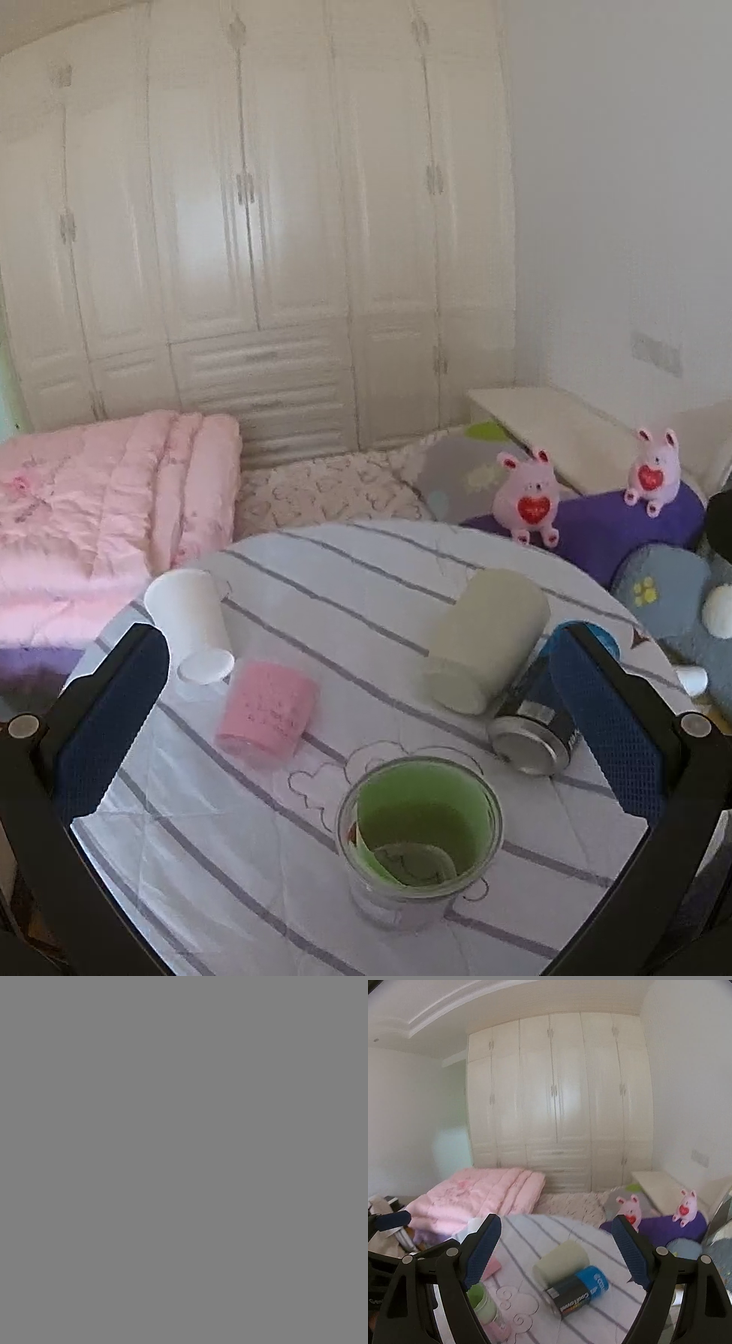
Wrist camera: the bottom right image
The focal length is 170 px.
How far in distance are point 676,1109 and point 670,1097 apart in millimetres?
161

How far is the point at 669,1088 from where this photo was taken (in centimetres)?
123.5

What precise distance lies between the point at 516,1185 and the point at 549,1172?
781mm

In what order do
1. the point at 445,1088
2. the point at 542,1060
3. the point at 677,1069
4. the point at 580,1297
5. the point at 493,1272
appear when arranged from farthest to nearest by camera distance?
the point at 445,1088 > the point at 542,1060 > the point at 677,1069 > the point at 493,1272 > the point at 580,1297

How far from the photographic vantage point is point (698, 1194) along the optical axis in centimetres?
90.3

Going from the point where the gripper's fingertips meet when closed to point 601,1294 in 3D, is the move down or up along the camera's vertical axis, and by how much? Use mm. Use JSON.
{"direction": "down", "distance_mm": 193}

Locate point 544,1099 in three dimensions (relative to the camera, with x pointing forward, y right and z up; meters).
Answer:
(1.920, -0.060, 0.721)

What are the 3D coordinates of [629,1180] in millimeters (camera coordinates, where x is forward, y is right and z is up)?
(1967, 974, -225)

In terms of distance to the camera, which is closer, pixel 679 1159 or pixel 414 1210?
pixel 414 1210

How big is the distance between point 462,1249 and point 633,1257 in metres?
0.091

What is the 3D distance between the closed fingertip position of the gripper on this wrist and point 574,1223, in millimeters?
421

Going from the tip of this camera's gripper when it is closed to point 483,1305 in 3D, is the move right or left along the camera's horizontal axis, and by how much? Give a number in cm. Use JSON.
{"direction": "left", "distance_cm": 8.8}

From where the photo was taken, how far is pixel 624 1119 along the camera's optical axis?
1814 millimetres

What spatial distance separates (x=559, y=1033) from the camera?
1666 mm

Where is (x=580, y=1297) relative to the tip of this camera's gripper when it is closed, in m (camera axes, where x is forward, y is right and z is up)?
(0.088, 0.043, -0.176)

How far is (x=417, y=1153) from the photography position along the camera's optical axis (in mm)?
2122

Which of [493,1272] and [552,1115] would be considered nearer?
[493,1272]

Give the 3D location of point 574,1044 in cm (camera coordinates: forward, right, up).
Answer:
(168.1, 27.7, 139.6)

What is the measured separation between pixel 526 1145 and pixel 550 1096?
0.657 metres

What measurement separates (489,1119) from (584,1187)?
147.5 centimetres

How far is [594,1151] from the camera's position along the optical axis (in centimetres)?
196.9

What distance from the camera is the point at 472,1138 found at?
2176mm

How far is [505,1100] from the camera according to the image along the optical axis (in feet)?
6.525

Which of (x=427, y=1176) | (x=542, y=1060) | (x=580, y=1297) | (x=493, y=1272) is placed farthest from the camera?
(x=427, y=1176)

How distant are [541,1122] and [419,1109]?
2.056 metres

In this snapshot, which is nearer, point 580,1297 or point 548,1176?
point 580,1297

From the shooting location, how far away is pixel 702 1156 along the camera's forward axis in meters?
0.877
